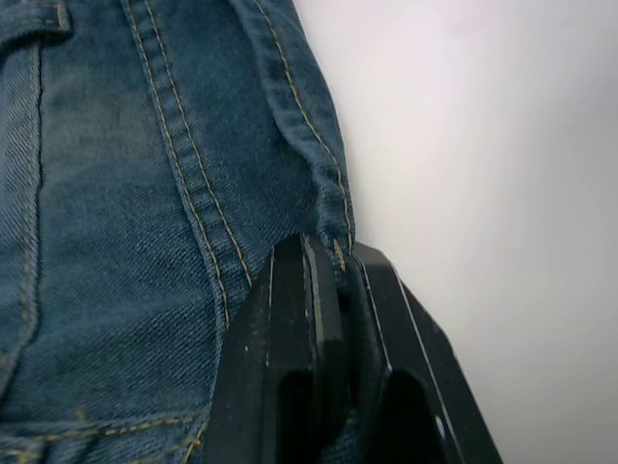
Q: At what distance from the camera does the spot at column 109, row 183 appear?
A: roughly 0.117m
Q: How far does the camera sit from the spot at column 224, row 343?
A: roughly 0.063m
Q: From where this photo was taken, how far away is the spot at column 124, row 155?
A: roughly 0.124m
Q: Is the spot at column 367, row 292 farther from the camera than the spot at column 28, row 237? Answer yes or no.
A: no
Q: how far is the spot at column 28, row 237 from the spot at column 367, row 292 in real life
A: roughly 0.102m
Q: dist the spot at column 224, row 343 to the spot at column 164, row 415?
A: roughly 0.036m
Q: Does the gap between the lens and the spot at column 53, row 371 exceed 0.2m? Answer yes or no.
A: no
